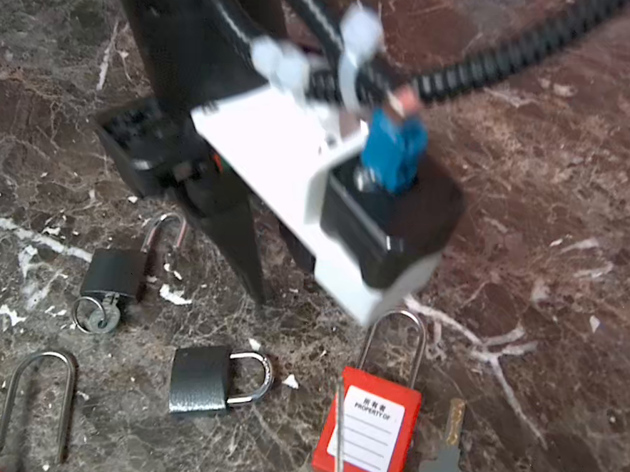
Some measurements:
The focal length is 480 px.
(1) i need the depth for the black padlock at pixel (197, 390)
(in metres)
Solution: 0.239 m
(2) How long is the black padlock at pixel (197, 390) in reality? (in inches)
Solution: 2.0 in
